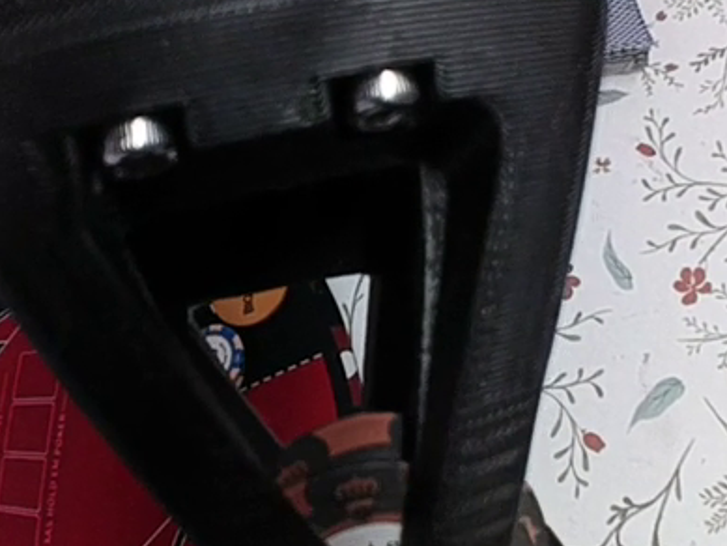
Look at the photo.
(1) Give me the depth of the surface at (699, 419).
Solution: ~9.6 inches.
(2) Give me the depth of the surface at (628, 193).
Solution: ~11.8 inches.
(3) Give me the depth of the surface at (645, 40).
Solution: ~12.0 inches.
